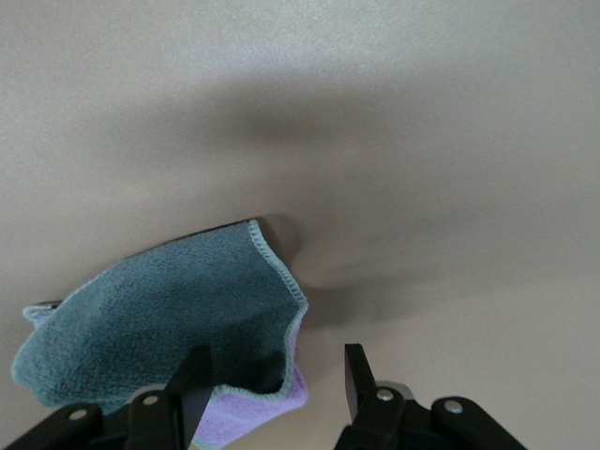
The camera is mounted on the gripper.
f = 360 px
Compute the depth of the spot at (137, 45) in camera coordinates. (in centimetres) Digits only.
16.0
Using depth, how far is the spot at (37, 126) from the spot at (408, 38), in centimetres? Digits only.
17.9
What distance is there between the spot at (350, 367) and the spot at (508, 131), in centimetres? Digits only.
13.2
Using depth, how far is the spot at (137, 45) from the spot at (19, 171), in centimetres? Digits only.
9.1
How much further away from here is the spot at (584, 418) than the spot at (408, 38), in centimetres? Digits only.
8.6
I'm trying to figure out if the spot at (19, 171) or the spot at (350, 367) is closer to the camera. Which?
spot at (350, 367)
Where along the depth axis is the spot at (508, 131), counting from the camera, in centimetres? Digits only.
17.2
